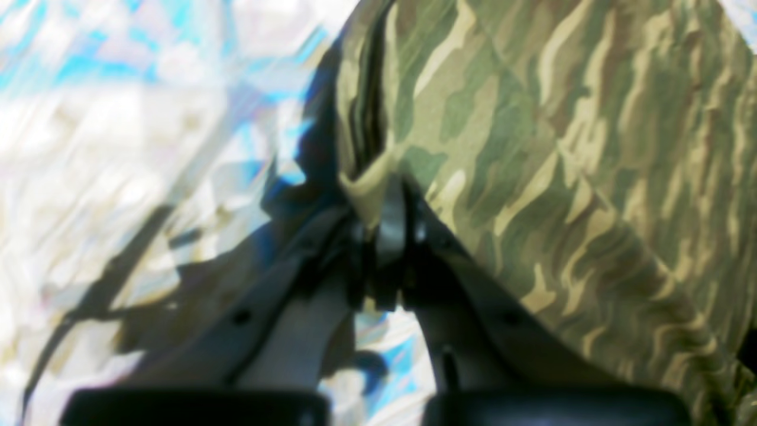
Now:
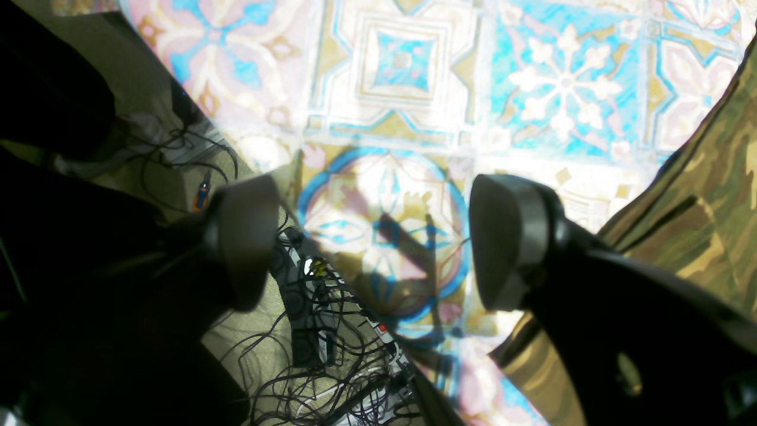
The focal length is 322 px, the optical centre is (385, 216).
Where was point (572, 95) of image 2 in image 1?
out of view
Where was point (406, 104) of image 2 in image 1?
out of view
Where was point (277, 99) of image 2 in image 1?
out of view
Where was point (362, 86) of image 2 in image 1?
out of view
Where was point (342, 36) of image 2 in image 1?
out of view
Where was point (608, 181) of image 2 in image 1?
[180, 112]
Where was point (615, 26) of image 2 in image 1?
out of view
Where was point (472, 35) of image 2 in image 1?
out of view
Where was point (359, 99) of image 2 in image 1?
out of view
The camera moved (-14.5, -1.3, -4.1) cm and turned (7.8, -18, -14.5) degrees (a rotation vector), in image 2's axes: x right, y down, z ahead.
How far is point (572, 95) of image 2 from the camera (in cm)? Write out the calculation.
In image 1: out of view, so can't triangulate
Estimated depth ≈ 17.5 cm
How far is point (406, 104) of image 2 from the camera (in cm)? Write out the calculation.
In image 1: out of view, so can't triangulate
Estimated depth ≈ 16.4 cm
